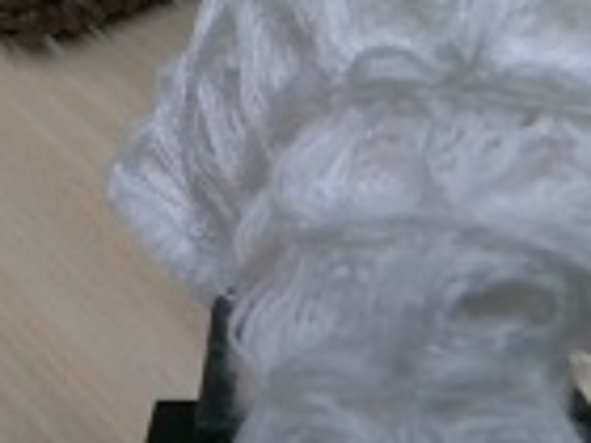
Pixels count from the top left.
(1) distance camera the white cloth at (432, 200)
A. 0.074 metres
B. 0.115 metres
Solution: A.
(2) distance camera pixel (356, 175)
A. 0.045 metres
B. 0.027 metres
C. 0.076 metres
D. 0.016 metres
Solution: C.
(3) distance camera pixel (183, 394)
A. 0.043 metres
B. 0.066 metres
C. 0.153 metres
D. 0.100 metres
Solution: C.
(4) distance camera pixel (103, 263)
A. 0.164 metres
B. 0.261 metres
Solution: A.
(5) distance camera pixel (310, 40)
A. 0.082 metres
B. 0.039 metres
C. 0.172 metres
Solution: A.
